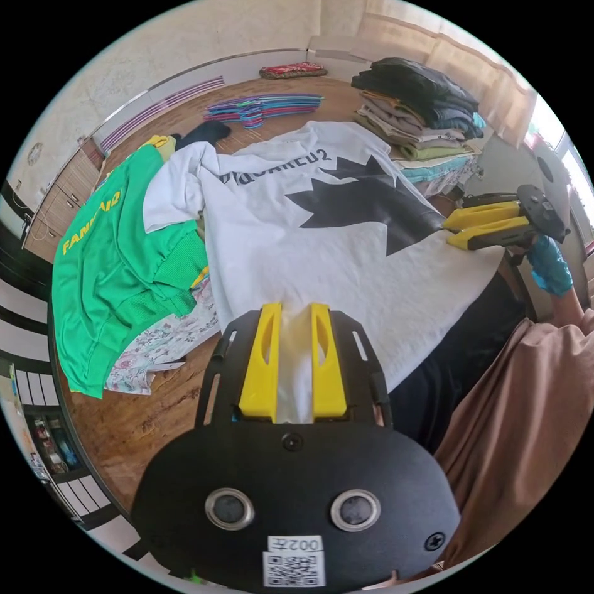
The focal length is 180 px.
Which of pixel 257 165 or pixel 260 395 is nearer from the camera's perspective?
pixel 260 395

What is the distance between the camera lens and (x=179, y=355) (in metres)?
0.637

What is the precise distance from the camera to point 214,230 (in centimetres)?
29.7

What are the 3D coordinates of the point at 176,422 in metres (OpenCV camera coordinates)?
(-0.821, 0.833, 0.840)

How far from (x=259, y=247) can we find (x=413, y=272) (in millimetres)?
259

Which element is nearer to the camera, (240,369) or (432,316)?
(240,369)

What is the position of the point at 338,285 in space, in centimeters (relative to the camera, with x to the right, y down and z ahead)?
(6.0, -1.7, 25.4)

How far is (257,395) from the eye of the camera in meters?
0.064

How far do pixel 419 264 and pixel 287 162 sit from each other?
0.402 m

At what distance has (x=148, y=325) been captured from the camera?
1.166 feet

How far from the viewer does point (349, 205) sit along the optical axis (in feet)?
1.050

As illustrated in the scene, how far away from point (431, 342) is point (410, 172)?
657mm

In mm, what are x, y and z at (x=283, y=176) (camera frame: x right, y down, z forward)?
(-35, -308, 391)

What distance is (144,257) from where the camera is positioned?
0.874 feet

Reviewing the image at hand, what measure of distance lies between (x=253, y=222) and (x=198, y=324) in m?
0.431

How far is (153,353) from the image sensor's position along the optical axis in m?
0.483

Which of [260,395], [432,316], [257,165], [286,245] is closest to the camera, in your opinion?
[260,395]

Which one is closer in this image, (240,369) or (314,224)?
(240,369)

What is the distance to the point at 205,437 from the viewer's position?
1.70 inches

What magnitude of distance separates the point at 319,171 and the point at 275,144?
0.499 ft

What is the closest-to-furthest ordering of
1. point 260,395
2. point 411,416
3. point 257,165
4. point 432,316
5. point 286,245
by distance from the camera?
1. point 260,395
2. point 411,416
3. point 432,316
4. point 286,245
5. point 257,165

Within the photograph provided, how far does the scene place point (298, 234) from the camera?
32.1cm

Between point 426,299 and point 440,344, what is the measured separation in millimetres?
67
